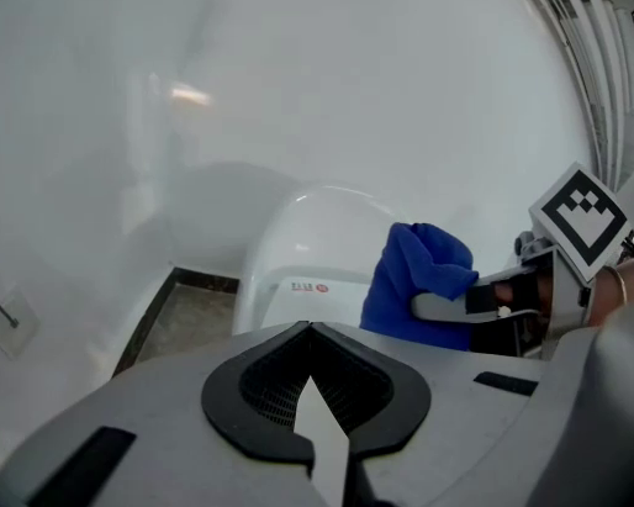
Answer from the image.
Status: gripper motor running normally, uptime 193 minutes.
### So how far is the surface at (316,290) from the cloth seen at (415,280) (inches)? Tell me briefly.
Estimated: 7.5 inches.

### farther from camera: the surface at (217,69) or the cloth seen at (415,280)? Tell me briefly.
My answer is the surface at (217,69).

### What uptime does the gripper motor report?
193 minutes

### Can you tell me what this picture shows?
A view from a gripper camera shows a blue cloth held by another hand-held gripper near a shiny white curved object, with glossy white walls around.

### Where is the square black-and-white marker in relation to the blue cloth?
To the right of the cloth

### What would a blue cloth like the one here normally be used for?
It is normally used for wiping and cleaning surfaces.

